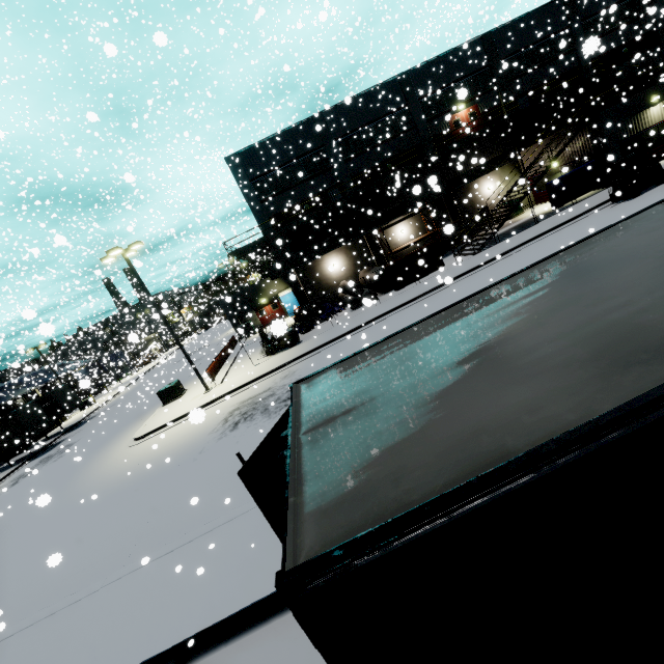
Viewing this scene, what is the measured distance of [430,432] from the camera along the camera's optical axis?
2.16 metres

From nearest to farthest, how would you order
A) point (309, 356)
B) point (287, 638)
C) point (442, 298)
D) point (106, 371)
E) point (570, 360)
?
point (570, 360) → point (287, 638) → point (442, 298) → point (309, 356) → point (106, 371)

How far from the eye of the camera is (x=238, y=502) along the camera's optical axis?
9.25 meters

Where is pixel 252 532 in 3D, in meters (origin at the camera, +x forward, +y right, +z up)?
(7.43, -1.78, -4.50)

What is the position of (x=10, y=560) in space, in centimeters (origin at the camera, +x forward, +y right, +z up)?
(1249, -1208, -861)

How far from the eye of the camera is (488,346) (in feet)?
9.35

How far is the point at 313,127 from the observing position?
27.8 meters

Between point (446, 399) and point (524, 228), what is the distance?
26736 mm

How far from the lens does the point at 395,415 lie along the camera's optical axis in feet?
8.26

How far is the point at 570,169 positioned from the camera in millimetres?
26703

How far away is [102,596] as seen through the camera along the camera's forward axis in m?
7.80

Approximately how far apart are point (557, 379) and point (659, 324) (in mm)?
752

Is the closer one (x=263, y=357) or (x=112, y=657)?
(x=112, y=657)

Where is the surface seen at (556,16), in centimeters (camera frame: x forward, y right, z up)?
(2873, 1944, 2734)

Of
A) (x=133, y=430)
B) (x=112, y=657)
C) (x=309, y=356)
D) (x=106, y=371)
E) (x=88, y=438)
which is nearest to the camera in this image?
(x=112, y=657)

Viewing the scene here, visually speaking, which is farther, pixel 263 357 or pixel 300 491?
pixel 263 357

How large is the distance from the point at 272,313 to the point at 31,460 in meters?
25.5

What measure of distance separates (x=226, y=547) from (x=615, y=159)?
1266 inches

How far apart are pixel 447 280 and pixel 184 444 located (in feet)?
48.3

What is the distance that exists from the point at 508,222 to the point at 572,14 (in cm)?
1849

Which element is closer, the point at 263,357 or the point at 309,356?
the point at 309,356

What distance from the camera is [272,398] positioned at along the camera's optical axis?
15.7m

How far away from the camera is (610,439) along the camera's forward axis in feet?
5.33
